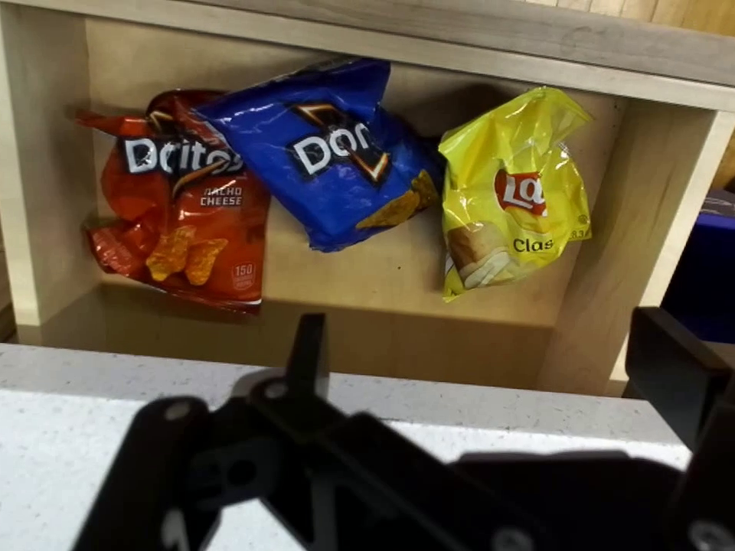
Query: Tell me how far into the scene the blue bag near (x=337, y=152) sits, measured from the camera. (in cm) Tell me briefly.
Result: Close to 30.8 cm.
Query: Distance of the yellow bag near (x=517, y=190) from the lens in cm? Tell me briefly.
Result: About 33.3 cm from the camera.
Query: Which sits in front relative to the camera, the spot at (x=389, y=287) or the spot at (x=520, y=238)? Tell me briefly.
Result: That's the spot at (x=520, y=238).
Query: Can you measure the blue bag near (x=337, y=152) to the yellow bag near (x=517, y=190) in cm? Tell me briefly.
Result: About 11.0 cm.
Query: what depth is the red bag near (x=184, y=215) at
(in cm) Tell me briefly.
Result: It's 34.6 cm away.
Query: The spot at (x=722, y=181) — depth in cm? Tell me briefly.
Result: I'd say 108.6 cm.
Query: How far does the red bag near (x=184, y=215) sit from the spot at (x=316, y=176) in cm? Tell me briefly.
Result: Looks like 9.2 cm.
